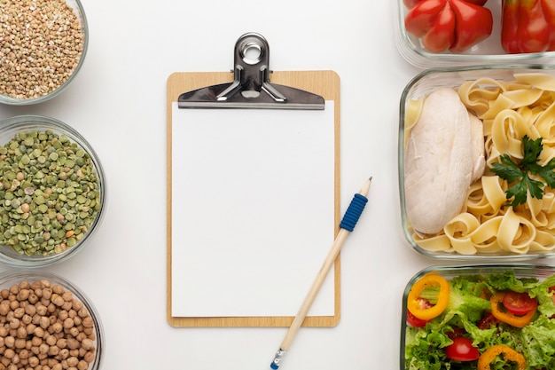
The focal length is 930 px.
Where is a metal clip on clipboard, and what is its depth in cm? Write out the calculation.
Location: (250, 84)
Edge pixels: (179, 97), (321, 97)
Apparent span = 321 - 179 = 142 px
Real span ~ 12.9 cm
Distance from the camera = focal length * real span / apparent span = 930 * 12.9 / 142 = 84.5 cm
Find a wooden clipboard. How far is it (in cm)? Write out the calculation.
Location: (282, 78)
Edge pixels: (245, 325), (271, 73)
Apparent span = sqrt((271 - 245)**2 + (325 - 73)**2) = 253 px
Real span ~ 23.1 cm
Distance from the camera = focal length * real span / apparent span = 930 * 23.1 / 253 = 84.9 cm
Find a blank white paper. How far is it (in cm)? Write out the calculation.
Location: (251, 211)
Edge pixels: (240, 316), (260, 110)
Apparent span = sqrt((260 - 240)**2 + (316 - 110)**2) = 207 px
Real span ~ 18.8 cm
Distance from the camera = focal length * real span / apparent span = 930 * 18.8 / 207 = 84.5 cm
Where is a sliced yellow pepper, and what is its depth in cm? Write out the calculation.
Location: (418, 292)
Edge pixels: (417, 317), (441, 276)
Apparent span = sqrt((441 - 417)**2 + (317 - 276)**2) = 48 px
Real span ~ 4.1 cm
Distance from the camera = focal length * real span / apparent span = 930 * 4.1 / 48 = 79.4 cm
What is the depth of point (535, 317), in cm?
80.5
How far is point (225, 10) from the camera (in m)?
0.854
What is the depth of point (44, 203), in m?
0.811
